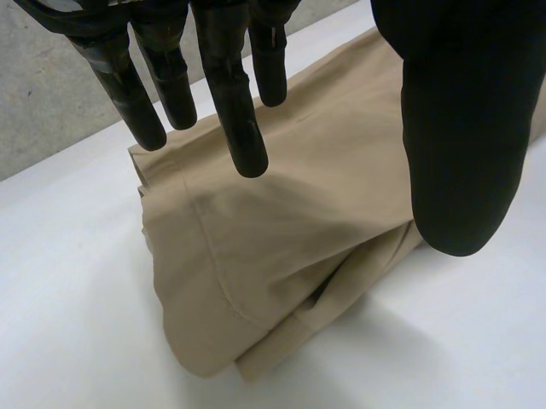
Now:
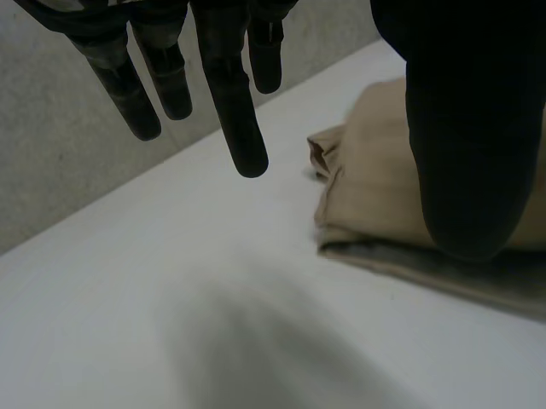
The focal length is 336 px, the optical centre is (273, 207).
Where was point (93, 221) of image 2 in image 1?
[68, 165]
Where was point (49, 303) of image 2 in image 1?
[14, 247]
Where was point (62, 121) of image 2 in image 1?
[30, 50]
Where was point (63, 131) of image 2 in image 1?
[31, 62]
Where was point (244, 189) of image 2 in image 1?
hidden
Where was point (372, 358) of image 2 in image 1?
[393, 300]
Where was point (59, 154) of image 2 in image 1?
[27, 89]
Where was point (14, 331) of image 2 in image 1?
out of view
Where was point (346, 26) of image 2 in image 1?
out of view
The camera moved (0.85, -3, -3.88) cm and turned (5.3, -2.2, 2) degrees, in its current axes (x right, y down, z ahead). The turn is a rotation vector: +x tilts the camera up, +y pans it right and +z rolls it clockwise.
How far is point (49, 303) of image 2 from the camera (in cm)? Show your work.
Match in image 1: (14, 247)
Lens distortion: small
With the camera's turn undone = (14, 247) rotated by (-5.3, 2.2, -2) degrees = (32, 286)
Disparity in x = 32 - 49 = -17 px
Pixels from centre = 32 - 273 = -241 px
Depth = (focal length * move right - pixels from centre * move ahead) / disparity = (336 * 0.85 - (-241) * (-3.88)) / (-17) = (285.6 - 935.08) / (-17) = -649.48 / (-17) = 38.2 cm
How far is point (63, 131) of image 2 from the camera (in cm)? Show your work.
Match in image 1: (31, 62)
Lens distortion: small
With the camera's turn undone = (31, 62) rotated by (-5.3, 2.2, -2) degrees = (53, 108)
Disparity in y = 108 - 131 = -23 px
Pixels from centre = 108 - 207 = -99 px
Depth = (focal length * move down - pixels from centre * move ahead) / disparity = (336 * (-3) - (-99) * (-3.88)) / (-23) = (-1008 - 384.12) / (-23) = -1392.12 / (-23) = 60.5 cm
